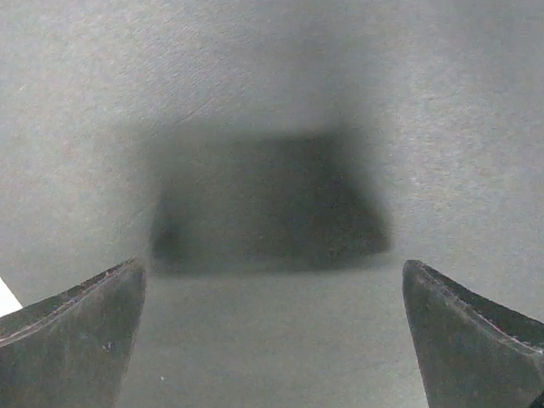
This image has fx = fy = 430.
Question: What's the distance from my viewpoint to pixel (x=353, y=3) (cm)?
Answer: about 12 centimetres

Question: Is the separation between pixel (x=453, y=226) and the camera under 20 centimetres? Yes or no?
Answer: yes

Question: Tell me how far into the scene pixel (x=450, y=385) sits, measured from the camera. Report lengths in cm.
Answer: about 10 centimetres

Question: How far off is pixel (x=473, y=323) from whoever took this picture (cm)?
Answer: about 9 centimetres

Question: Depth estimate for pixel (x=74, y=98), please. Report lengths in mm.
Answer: about 137 millimetres

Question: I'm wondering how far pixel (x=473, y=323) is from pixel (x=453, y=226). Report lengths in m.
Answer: about 0.07 metres

